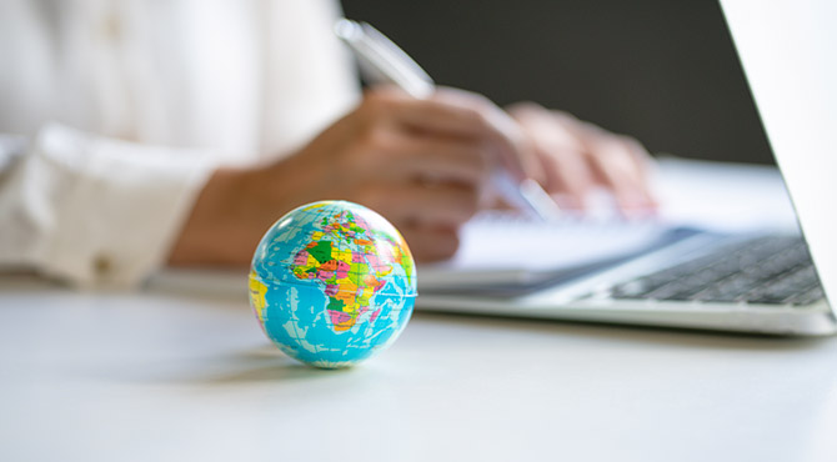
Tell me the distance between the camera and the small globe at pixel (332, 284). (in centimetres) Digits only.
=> 38.9
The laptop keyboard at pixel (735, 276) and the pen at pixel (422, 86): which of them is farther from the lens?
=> pen
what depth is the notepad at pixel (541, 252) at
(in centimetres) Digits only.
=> 56.4
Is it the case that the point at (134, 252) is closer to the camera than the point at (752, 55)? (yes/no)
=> No
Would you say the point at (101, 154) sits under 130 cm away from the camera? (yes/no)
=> Yes
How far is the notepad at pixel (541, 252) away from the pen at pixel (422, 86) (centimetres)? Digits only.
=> 12.0
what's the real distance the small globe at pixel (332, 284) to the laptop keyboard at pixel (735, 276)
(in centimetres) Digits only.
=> 18.5
